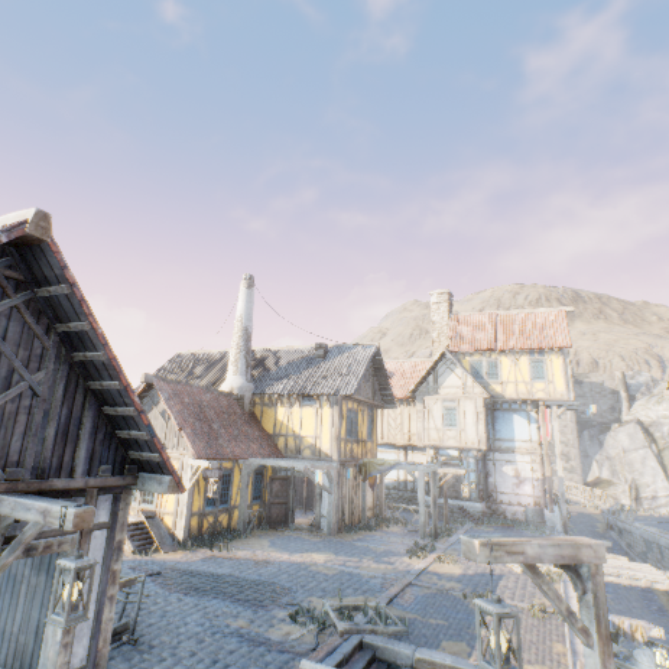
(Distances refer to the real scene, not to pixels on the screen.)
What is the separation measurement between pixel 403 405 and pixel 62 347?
94.1 feet

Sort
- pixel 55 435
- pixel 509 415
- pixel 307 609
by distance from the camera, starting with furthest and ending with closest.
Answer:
1. pixel 509 415
2. pixel 307 609
3. pixel 55 435

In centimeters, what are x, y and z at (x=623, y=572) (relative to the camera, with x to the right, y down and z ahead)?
(938, 780, 1713)

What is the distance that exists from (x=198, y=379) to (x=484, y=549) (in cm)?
2301

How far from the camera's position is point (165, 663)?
26.4ft

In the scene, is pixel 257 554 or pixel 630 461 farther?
pixel 630 461

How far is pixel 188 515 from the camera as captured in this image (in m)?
16.2

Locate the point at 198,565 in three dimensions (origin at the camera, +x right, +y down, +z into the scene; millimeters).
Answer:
(-4157, 6899, 14050)

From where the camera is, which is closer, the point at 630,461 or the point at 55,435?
the point at 55,435

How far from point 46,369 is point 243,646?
6.76m

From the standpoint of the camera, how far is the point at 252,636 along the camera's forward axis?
31.3 ft

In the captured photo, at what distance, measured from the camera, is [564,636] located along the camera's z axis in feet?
37.9

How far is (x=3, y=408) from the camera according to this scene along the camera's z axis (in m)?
5.00

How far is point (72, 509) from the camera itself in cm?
438

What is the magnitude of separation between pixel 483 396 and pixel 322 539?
577 inches

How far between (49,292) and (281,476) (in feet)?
58.0

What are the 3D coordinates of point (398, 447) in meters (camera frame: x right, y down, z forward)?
(4.10, 7.62, 33.02)

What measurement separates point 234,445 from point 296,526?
499cm

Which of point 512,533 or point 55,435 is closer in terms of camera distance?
point 55,435

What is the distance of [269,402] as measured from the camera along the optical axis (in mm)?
22987

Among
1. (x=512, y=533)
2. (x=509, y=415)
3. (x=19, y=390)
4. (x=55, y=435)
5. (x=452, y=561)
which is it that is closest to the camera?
(x=19, y=390)

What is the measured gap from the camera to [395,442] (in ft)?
107

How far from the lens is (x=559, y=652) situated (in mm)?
10603
